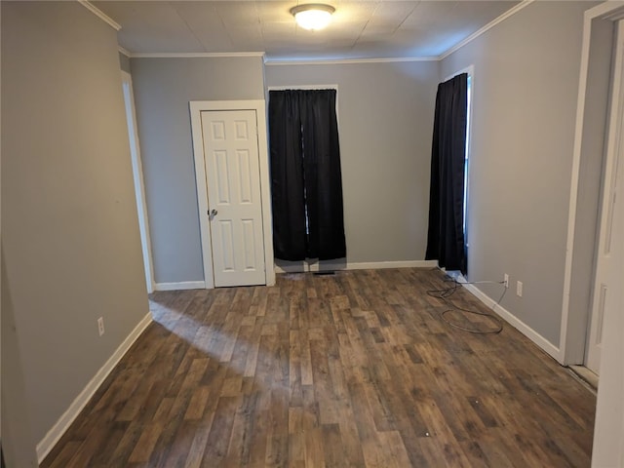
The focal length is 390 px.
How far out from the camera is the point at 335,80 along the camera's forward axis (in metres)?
4.72

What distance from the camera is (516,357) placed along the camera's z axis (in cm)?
283

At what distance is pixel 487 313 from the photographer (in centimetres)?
362

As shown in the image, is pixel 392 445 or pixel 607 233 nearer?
pixel 392 445

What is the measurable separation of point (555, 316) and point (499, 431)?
111cm

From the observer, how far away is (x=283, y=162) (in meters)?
4.77

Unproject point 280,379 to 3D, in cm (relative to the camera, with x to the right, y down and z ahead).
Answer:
(-21, 98, 266)

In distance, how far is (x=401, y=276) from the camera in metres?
4.81

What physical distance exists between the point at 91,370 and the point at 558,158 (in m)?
3.41

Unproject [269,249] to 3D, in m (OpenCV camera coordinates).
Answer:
(-0.49, 0.18, 4.59)

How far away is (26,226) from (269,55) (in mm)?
3220

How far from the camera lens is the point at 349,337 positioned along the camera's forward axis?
3.25m

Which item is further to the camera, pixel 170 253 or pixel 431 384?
pixel 170 253

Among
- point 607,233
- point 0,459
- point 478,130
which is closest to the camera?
point 0,459

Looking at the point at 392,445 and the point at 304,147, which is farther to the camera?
the point at 304,147

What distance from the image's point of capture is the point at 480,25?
349cm

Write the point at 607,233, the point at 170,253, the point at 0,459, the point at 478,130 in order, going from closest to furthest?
the point at 0,459
the point at 607,233
the point at 478,130
the point at 170,253

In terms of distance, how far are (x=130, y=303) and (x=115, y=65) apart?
190 centimetres

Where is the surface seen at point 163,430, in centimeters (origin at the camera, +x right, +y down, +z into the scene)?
(-83, 109, 219)

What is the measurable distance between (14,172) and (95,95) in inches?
44.0

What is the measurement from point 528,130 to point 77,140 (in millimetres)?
3186

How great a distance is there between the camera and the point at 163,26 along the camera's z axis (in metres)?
3.25

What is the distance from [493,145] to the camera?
11.6ft
